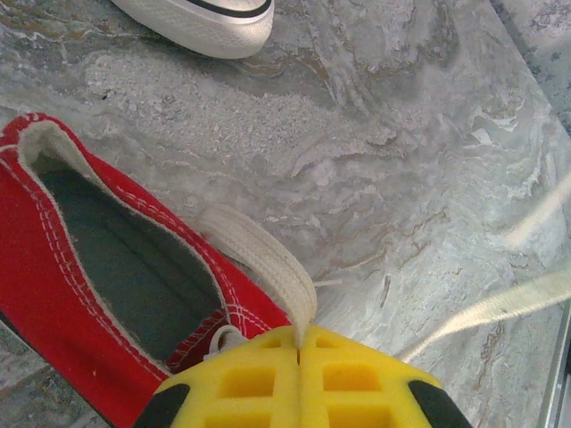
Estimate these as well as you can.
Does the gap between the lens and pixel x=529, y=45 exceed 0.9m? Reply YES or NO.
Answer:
NO
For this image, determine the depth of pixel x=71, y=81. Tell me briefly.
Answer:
Pixel x=71, y=81 has a depth from the camera of 0.170m.
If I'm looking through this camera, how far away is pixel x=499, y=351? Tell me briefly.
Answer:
The depth at pixel x=499, y=351 is 0.296m.
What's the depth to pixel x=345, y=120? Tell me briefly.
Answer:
The image puts pixel x=345, y=120 at a depth of 0.267m.
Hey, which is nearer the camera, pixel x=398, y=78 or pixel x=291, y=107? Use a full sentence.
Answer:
When pixel x=398, y=78 and pixel x=291, y=107 are compared by distance to the camera, the closer is pixel x=291, y=107.
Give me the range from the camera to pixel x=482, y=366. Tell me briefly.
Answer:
Pixel x=482, y=366 appears at a camera distance of 0.279m.
